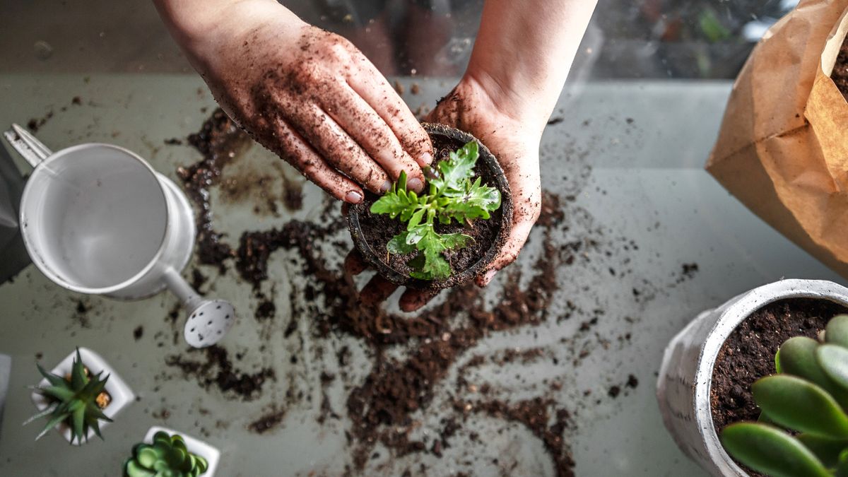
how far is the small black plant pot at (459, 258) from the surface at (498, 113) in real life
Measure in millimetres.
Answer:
Roughly 97 mm.
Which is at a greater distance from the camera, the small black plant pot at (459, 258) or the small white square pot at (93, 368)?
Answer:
The small white square pot.
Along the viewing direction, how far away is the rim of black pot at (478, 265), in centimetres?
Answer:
Roughly 34.3 cm.
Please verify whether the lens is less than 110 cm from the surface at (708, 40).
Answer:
Yes.
